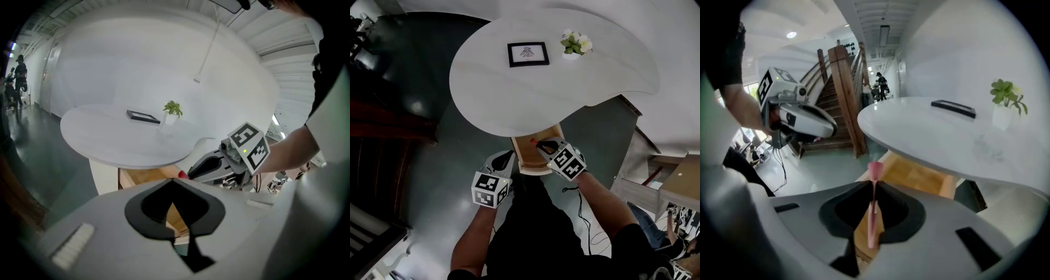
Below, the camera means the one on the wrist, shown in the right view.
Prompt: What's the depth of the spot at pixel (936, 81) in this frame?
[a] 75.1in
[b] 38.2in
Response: [b] 38.2in

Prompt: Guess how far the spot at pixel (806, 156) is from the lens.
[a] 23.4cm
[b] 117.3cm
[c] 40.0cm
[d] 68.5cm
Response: [b] 117.3cm

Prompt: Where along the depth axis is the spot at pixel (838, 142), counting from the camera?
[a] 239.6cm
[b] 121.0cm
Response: [b] 121.0cm

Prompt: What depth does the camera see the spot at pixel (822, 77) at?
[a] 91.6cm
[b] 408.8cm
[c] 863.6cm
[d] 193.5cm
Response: [d] 193.5cm

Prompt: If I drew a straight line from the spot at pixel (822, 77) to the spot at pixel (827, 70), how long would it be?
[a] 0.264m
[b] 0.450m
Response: [b] 0.450m

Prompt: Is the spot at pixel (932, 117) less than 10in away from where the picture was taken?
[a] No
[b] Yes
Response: [b] Yes

